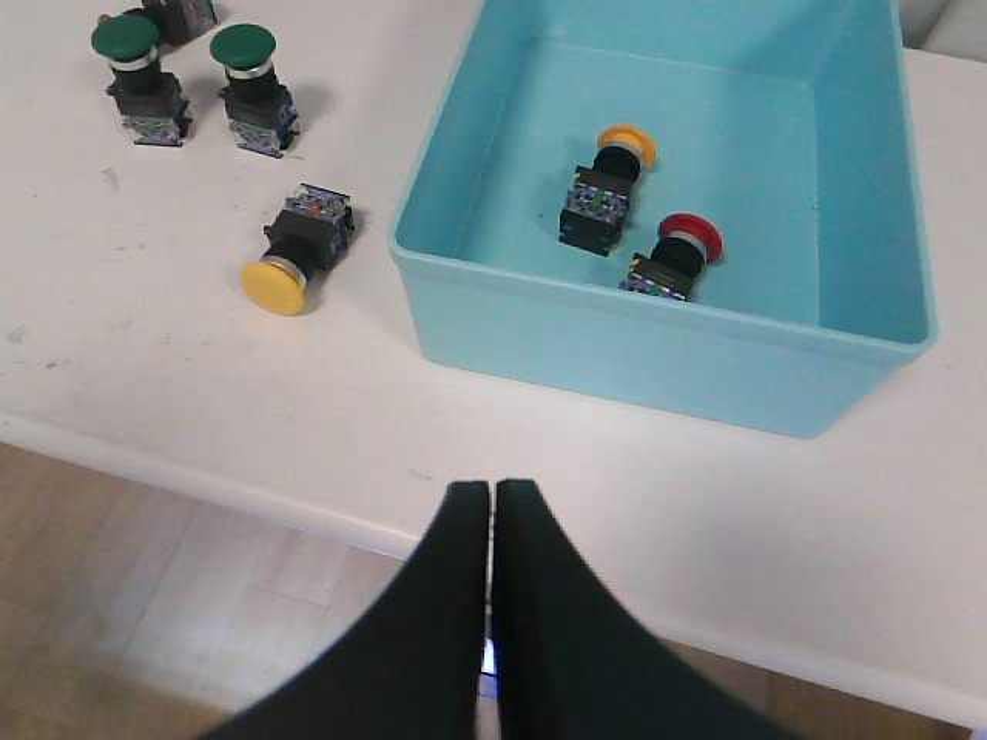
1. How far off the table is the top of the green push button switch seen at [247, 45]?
Approximately 6.9 cm
